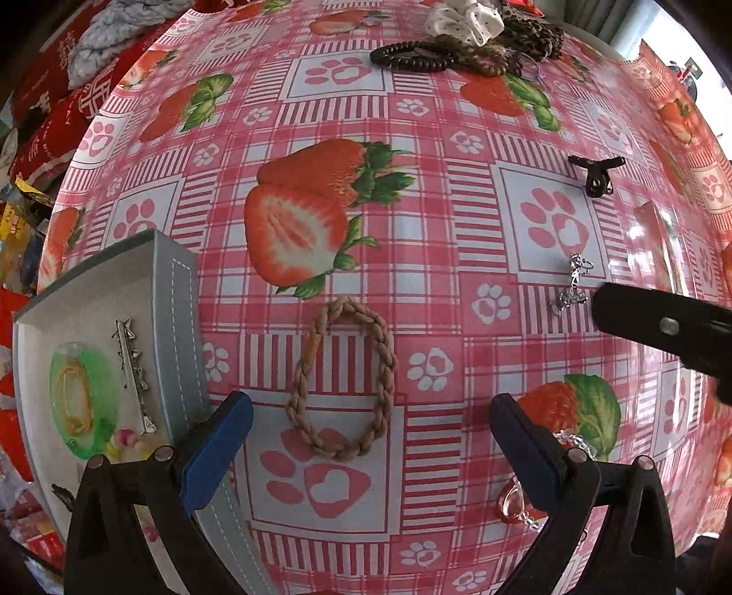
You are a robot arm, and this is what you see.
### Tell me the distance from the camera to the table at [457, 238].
Relative to the camera, the table at [457, 238] sits at a depth of 12.3 centimetres.

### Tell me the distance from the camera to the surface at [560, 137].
Relative to the camera, the surface at [560, 137] sits at a depth of 13.8 centimetres.

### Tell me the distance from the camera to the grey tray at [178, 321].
Relative to the camera, the grey tray at [178, 321] sits at a depth of 9.8 centimetres.

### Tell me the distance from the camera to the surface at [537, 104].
Relative to the camera, the surface at [537, 104] sits at a depth of 14.4 centimetres.

